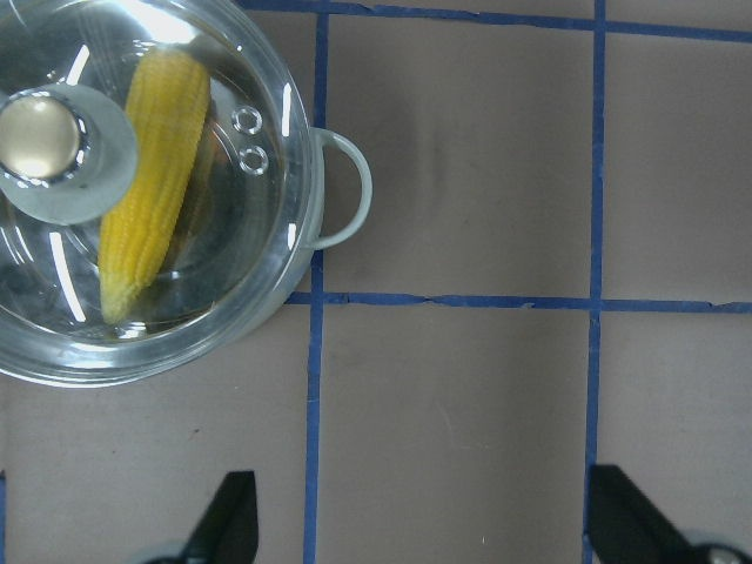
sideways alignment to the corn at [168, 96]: 0.146m left.
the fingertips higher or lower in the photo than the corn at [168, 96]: Lower.
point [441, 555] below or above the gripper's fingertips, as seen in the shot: Below.
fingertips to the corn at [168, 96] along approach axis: 0.201m.
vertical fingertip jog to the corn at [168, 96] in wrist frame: 0.158m up.
